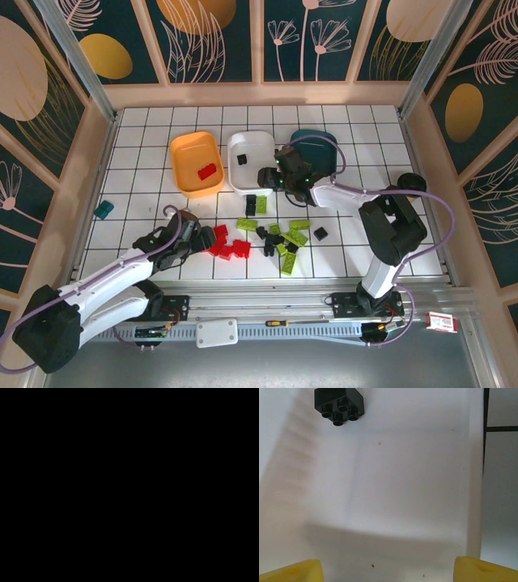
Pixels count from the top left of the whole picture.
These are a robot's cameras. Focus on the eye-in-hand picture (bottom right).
Q1. What is the remaining forward travel for the fingers to reach the white tray at (388,487)?
A1. 10 cm

Q2. Would the tool's pointing direction hit within 3 cm of the white tray at (388,487)?
A2. yes

